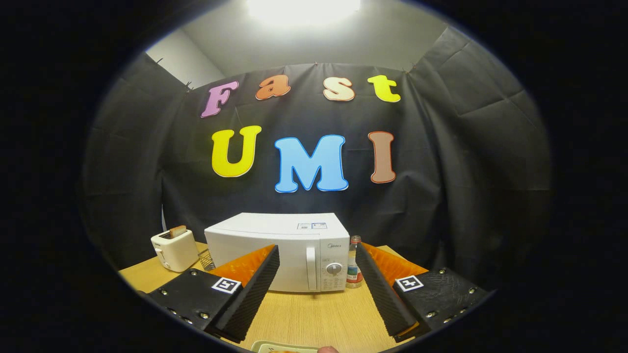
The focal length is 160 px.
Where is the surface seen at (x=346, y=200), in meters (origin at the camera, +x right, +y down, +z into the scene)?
(0.131, 0.094, 0.741)

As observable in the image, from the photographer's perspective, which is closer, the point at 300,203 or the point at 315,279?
the point at 315,279

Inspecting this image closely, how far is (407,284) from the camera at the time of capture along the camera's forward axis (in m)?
0.062

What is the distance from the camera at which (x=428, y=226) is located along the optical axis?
2.121 feet

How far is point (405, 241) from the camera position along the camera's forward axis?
689mm

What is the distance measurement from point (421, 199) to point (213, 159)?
1.121m

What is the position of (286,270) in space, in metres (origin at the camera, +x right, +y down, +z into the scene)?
(-0.081, 0.256, 0.345)

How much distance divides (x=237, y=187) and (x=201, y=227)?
1.251ft

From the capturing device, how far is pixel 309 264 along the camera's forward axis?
1.075 ft

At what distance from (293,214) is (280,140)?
1.425ft

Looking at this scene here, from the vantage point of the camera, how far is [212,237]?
1.117 ft

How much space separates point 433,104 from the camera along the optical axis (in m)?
0.613

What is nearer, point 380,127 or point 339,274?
point 339,274

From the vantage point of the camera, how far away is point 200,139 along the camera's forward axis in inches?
29.78

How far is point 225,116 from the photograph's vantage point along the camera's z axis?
781 millimetres

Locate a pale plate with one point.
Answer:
(282,347)

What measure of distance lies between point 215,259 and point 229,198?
46.1 cm

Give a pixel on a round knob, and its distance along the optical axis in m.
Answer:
(334, 268), 0.343 m
